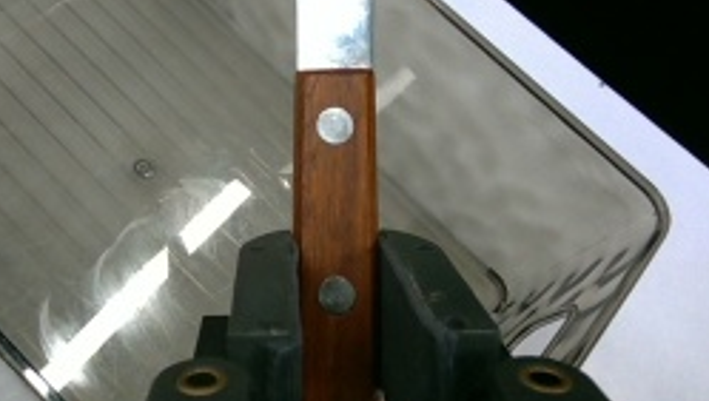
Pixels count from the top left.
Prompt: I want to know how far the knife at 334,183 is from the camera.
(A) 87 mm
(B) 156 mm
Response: (A)

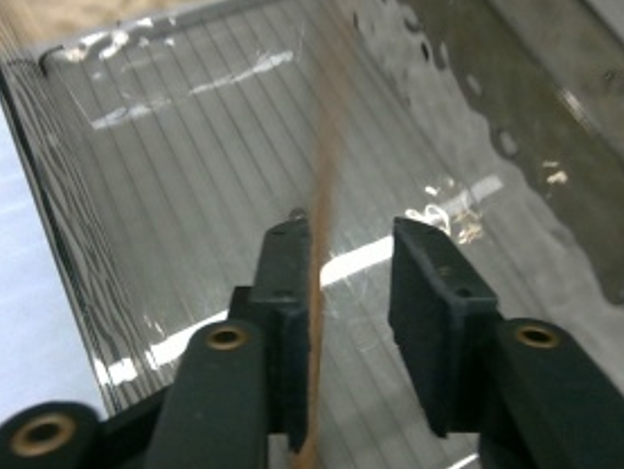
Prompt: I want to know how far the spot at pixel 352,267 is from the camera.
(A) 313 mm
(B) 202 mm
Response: (B)

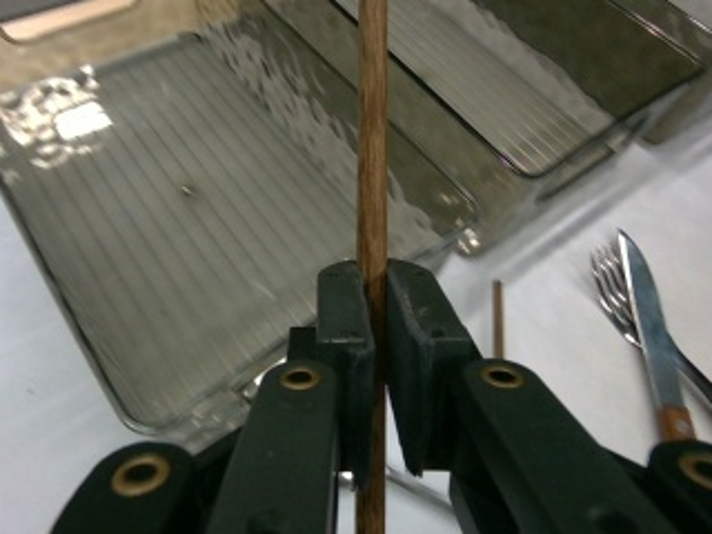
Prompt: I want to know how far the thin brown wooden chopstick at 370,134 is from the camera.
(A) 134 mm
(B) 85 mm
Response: (B)

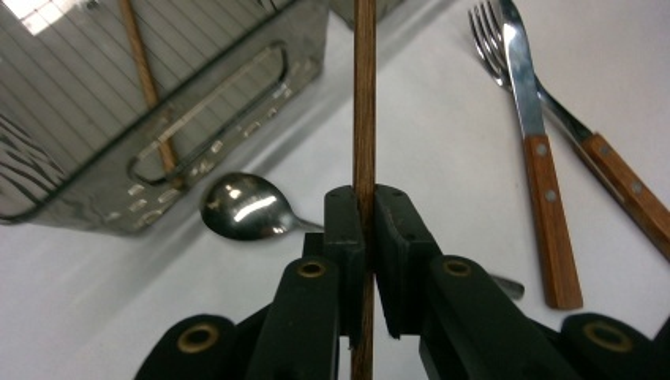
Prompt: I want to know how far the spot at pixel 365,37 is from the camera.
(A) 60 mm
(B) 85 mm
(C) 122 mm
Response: (B)

